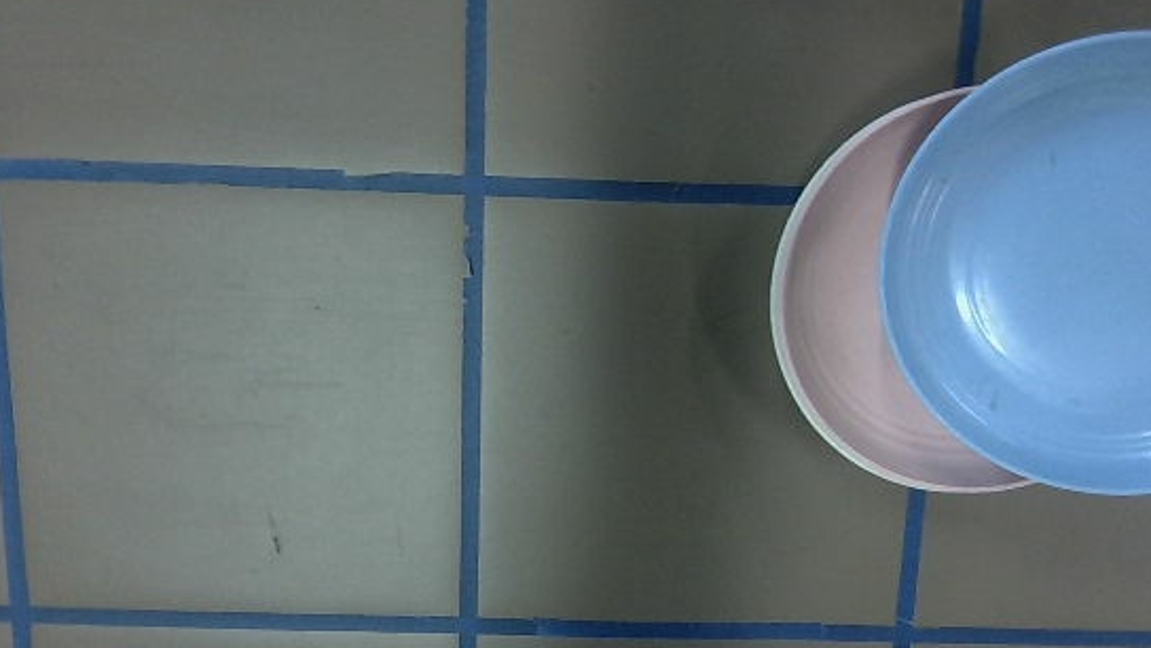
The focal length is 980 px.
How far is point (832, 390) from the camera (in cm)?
50.7
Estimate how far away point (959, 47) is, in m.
0.486
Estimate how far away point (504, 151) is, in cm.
48.7
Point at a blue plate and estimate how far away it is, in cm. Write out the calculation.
Pixel: (1071, 259)
Opposite edges: (1070, 43), (1070, 488)
Apparent span = 488 - 43 = 445 px
Physical span ~ 20.9 cm
Depth = focal length * physical span / apparent span = 980 * 20.9 / 445 = 46.0 cm
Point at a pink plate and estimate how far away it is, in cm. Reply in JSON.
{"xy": [849, 386], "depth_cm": 51.0}
